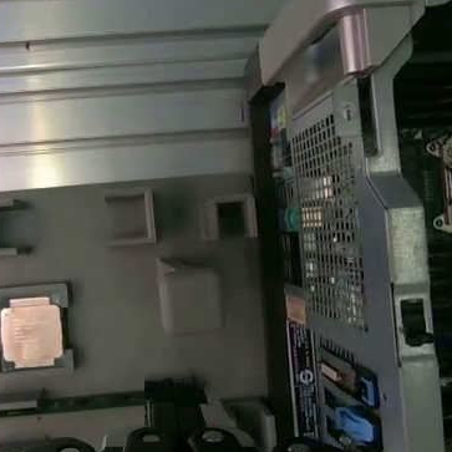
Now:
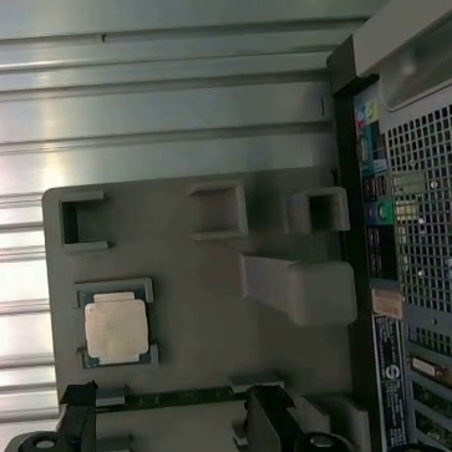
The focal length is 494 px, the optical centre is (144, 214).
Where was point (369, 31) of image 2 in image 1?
[269, 41]
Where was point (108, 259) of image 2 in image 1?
[26, 264]
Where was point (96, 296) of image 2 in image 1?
[12, 301]
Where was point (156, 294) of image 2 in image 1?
[72, 299]
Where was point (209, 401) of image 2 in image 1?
[124, 405]
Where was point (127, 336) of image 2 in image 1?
[42, 341]
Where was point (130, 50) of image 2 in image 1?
[52, 58]
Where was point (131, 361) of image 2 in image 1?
[46, 365]
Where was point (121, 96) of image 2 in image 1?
[43, 103]
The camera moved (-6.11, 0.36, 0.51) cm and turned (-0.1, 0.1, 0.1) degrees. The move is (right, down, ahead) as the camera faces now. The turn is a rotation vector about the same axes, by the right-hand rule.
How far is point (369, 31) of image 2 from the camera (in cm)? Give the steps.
Same point in image 1: (269, 41)
Lens distortion: small
With the camera's turn undone = (269, 41) rotated by (0.1, -0.1, -0.1) degrees = (268, 40)
Shift in x = 268 - 369 = -101 px
Pixels from centre = 268 - 144 = 124 px
Depth = (focal length × move right - pixels from centre × move ahead) / shift = (494 × (-6.11) - 124 × 0.51) / (-101) = (-3018.34 - 63.24) / (-101) = -3081.58 / (-101) = 30.5 cm
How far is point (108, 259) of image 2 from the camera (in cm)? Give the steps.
Same point in image 1: (26, 264)
Lens distortion: small
With the camera's turn undone = (26, 264) rotated by (0.1, -0.1, -0.1) degrees = (25, 263)
Shift in x = 25 - 108 = -83 px
Pixels from centre = 25 - 144 = -119 px
Depth = (focal length × move right - pixels from centre × move ahead) / shift = (494 × (-6.11) - (-119) × 0.51) / (-83) = (-3018.34 - (-60.69)) / (-83) = -2957.65 / (-83) = 35.6 cm
